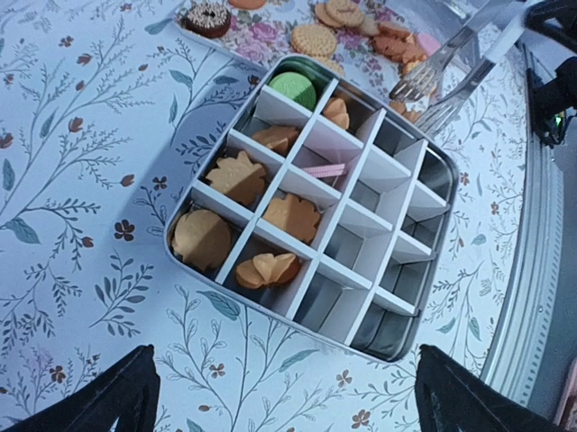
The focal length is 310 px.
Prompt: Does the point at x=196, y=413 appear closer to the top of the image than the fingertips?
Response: no

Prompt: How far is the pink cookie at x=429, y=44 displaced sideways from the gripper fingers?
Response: right by 18.5 cm

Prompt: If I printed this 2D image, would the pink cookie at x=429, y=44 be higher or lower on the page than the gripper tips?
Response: higher

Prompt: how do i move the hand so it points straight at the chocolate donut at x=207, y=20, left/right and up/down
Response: left by 7.5 cm, up by 14.5 cm

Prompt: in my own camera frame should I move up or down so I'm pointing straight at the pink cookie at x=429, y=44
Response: up

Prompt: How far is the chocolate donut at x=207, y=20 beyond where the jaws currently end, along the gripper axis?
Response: about 23.9 cm

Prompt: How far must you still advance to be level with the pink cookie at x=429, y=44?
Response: about 32.9 cm

